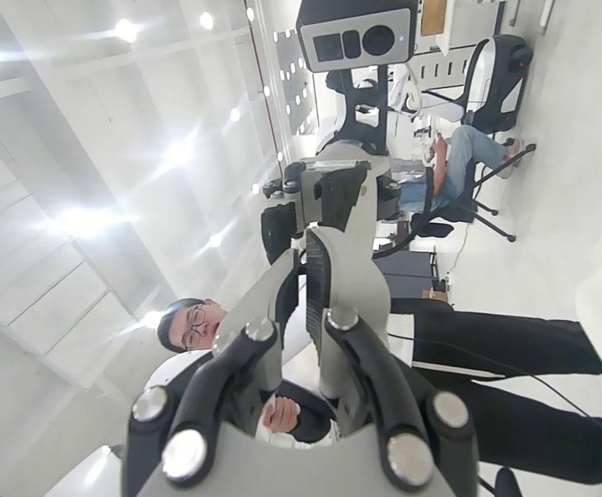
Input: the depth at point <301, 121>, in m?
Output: 6.448 m
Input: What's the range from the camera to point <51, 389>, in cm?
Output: 282.4 cm
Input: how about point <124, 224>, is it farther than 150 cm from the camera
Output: Yes
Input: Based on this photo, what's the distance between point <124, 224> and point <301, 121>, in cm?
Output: 444.6 cm
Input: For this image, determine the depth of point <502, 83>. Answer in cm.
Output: 214.8 cm
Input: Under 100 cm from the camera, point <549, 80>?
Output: No
